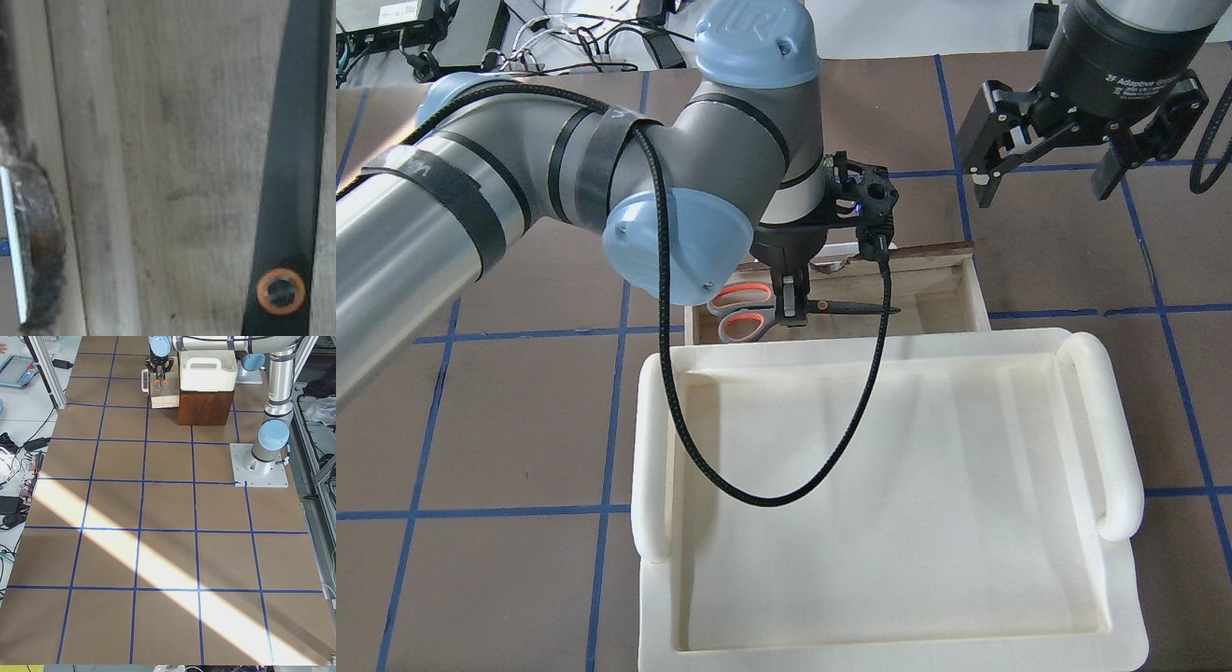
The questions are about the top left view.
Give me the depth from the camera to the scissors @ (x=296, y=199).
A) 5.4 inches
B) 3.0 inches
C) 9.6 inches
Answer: A
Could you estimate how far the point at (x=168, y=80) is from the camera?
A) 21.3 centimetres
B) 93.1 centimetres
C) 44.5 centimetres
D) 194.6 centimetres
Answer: A
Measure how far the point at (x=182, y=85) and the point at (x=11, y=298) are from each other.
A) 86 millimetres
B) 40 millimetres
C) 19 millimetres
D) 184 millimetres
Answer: D
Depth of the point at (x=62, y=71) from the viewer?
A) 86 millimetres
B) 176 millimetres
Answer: B
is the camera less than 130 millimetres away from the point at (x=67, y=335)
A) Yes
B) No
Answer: B
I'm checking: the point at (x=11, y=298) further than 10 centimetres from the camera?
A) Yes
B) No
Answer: A
